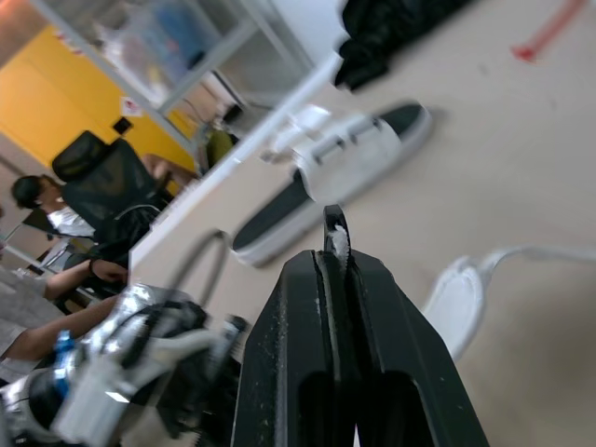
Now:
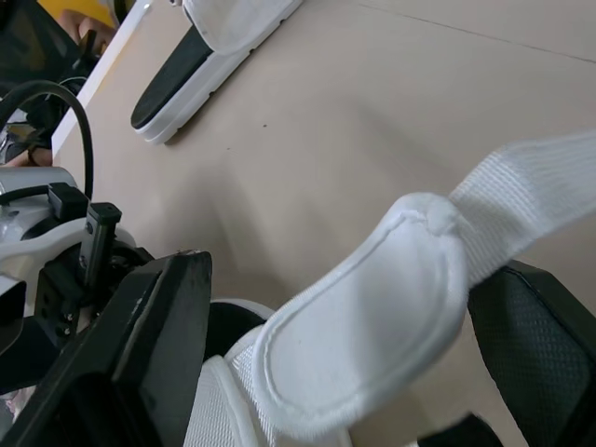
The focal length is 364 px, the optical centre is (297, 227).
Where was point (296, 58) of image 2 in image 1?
[384, 212]
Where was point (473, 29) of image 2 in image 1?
[535, 207]
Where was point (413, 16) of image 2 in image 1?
[484, 193]
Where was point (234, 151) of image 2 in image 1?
hidden
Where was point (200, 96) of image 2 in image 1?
[295, 233]
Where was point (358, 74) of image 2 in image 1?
[442, 229]
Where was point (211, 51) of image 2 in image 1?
[311, 201]
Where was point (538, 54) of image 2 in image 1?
[591, 228]
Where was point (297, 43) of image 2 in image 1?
[384, 202]
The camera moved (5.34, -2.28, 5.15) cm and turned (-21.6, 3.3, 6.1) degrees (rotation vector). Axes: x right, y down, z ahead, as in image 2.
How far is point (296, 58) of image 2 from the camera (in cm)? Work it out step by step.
In image 1: (384, 212)
Lens distortion: small
Without the rotation = (384, 212) rotated by (21.6, -3.3, -6.1) degrees = (359, 57)
Disparity in x = 359 - 296 = 63 px
Pixels from centre = 359 - 297 = 62 px
Depth = (focal length · move right - pixels from centre · move ahead) / disparity = (364 · 5.34 - 62 · 5.15) / 63 = (1943.76 - 319.3) / 63 = 1624.46 / 63 = 25.8 cm
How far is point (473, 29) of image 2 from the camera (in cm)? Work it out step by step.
In image 1: (535, 207)
Lens distortion: small
Without the rotation = (535, 207) rotated by (21.6, -3.3, -6.1) degrees = (519, 36)
Disparity in x = 519 - 473 = 46 px
Pixels from centre = 519 - 297 = 222 px
Depth = (focal length · move right - pixels from centre · move ahead) / disparity = (364 · 5.34 - 222 · 5.15) / 46 = (1943.76 - 1143.3) / 46 = 800.46 / 46 = 17.4 cm
